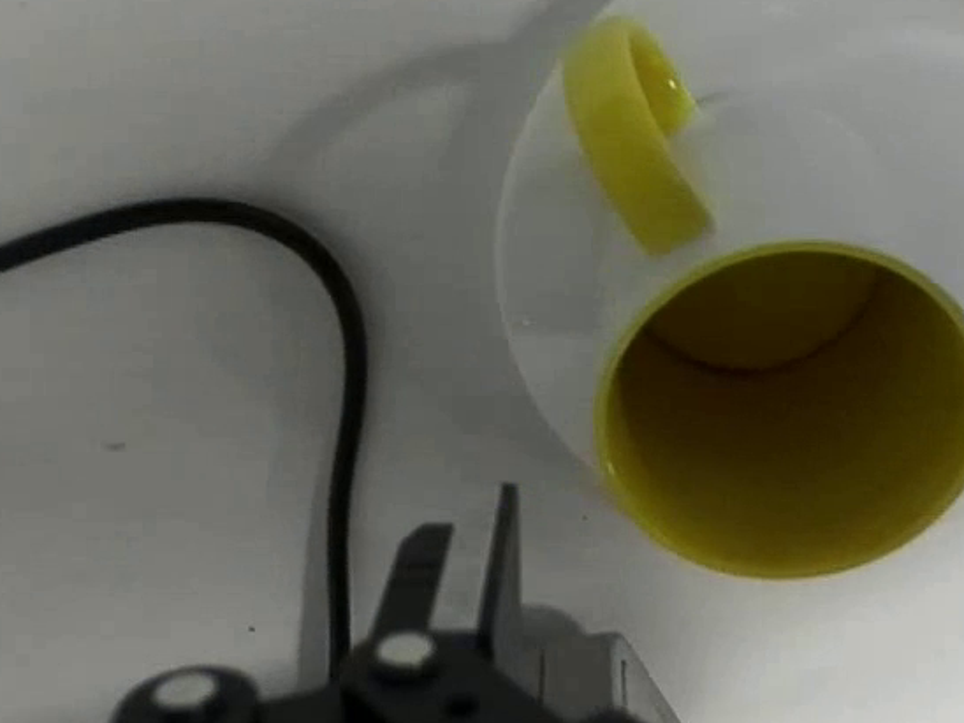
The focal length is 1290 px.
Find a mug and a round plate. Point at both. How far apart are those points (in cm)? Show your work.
Mug: pixel (781, 361), depth ≈ 34.8 cm
Round plate: pixel (922, 14), depth ≈ 30.4 cm
Offset in the image plane ≈ 8.6 cm
Depth offset = 34.8 − 30.4 = 4.4 cm
Distance = √(offset in the image plane² + depth offset²) = √(8.6² + 4.4²) = 9.7 cm
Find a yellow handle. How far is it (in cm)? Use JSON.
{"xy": [625, 88], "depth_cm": 25.1}
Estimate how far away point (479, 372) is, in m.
0.364
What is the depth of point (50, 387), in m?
0.364
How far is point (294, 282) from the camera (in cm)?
34.8
